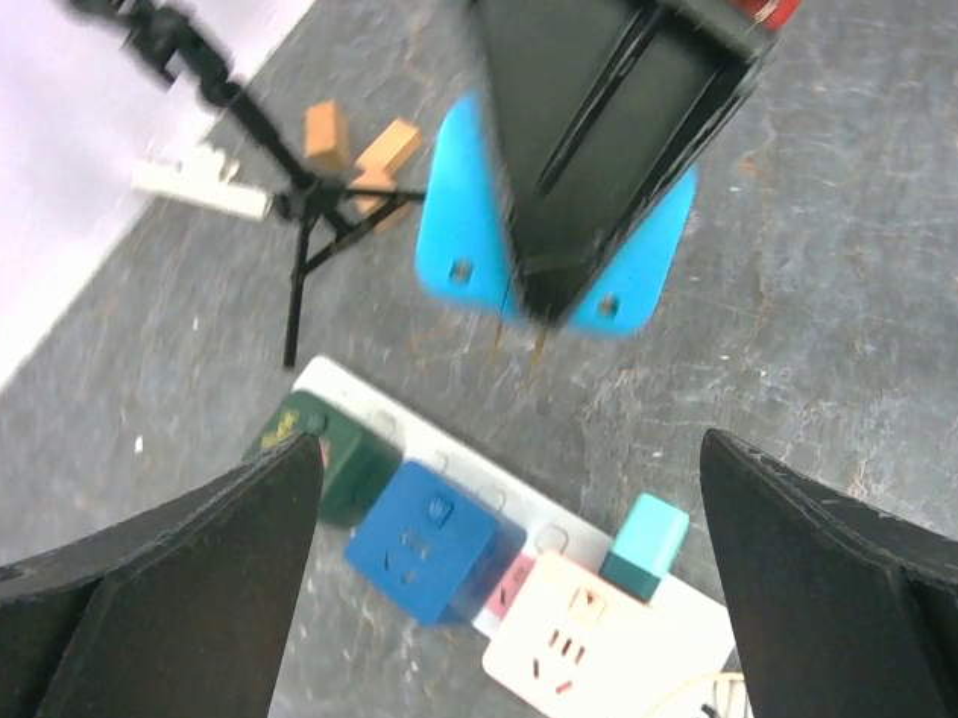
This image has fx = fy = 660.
In the left-right direction, how far is the long white power strip from the fingers?
(A) 2.4 cm left
(B) 2.4 cm right
B
Teleop check — nudging the hand 10 cm forward, would it still be short of the long white power strip?
(A) Yes
(B) No
B
